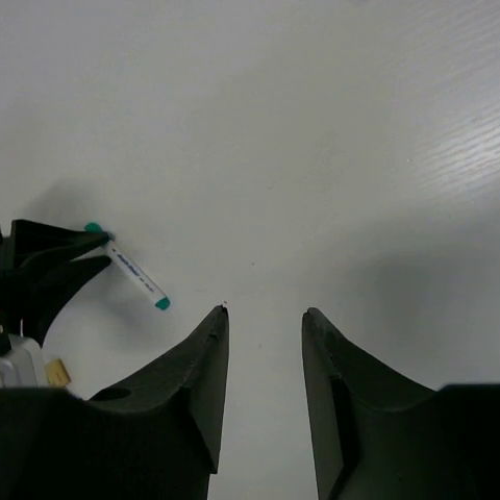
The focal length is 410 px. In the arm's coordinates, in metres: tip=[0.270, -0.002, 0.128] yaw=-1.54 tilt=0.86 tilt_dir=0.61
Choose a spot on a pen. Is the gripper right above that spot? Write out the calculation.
Pen: pixel (136, 276)
Spot straight below the gripper: (383, 256)
Error right in the picture ≈ -0.234 m
Error up in the picture ≈ -0.040 m
Picture right, in the arm's axes = (cos(yaw), sin(yaw)) = (cos(-1.54), sin(-1.54)) = (0.031, -1.000)
Picture up, in the arm's axes = (-sin(yaw), cos(yaw)) = (1.000, 0.031)
Move = error right * picture right + error up * picture up = -0.234 * (0.031, -1.000) + (-0.040) * (1.000, 0.031) = (-0.047, 0.233) m
Goal = tip + move = (0.270, -0.002) + (-0.047, 0.233) = (0.223, 0.231) m
Distance to move = sqrt((-0.047)^2 + 0.233^2) = 0.238 m
Lined up (within 0.02 m)? 0.238 >= 0.02, so no
